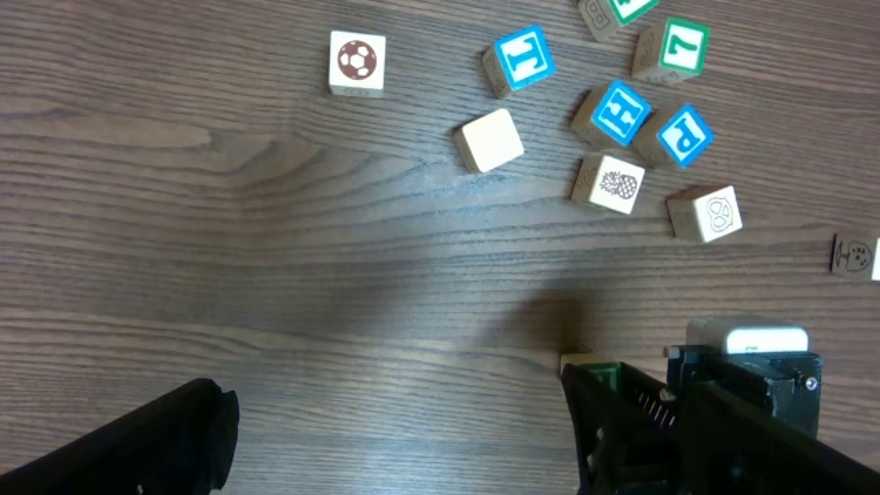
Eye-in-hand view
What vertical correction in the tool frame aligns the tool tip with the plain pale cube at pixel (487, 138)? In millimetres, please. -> Up by 15 millimeters.
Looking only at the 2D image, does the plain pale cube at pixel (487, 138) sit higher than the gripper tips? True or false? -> True.
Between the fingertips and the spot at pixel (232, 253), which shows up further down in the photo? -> The fingertips.
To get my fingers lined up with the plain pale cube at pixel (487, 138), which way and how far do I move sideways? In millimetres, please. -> Right by 28 millimeters.
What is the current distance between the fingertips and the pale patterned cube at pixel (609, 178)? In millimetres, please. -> 226 millimeters.
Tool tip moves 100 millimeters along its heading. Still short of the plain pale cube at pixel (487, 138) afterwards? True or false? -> True.
